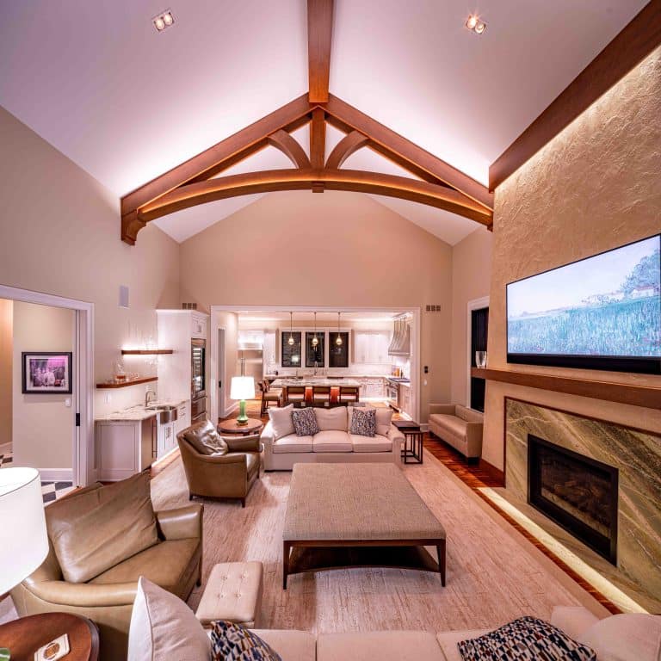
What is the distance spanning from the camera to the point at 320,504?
293 cm

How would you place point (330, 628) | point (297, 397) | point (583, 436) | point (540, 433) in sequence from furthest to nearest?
point (297, 397) → point (540, 433) → point (583, 436) → point (330, 628)

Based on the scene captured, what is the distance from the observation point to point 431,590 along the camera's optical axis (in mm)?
2559

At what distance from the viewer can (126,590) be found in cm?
167

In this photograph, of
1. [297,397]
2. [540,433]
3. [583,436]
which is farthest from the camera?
[297,397]

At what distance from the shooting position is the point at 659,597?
2311 mm

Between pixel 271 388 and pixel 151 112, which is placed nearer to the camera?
pixel 151 112

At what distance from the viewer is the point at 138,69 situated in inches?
128

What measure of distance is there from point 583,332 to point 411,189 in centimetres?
292

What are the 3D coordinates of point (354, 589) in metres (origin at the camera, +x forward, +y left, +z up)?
(2.58, -0.17, -1.91)

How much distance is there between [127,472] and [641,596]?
17.0 ft

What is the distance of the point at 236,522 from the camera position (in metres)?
3.48

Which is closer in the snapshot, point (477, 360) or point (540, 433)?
point (540, 433)

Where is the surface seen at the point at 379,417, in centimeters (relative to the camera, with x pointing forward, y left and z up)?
(513, -73, -128)

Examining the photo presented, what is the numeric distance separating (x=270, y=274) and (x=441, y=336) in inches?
150

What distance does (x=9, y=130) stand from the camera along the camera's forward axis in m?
3.16

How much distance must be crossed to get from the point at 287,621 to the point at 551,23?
4.69 metres

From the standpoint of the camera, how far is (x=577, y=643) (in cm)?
125

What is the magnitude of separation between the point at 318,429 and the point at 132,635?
4052 mm

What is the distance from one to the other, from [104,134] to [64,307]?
77.9 inches

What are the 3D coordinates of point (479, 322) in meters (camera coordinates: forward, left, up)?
(6.35, -2.71, 0.15)

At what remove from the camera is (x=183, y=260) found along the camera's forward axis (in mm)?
7152

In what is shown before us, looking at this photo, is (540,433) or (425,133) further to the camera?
(425,133)
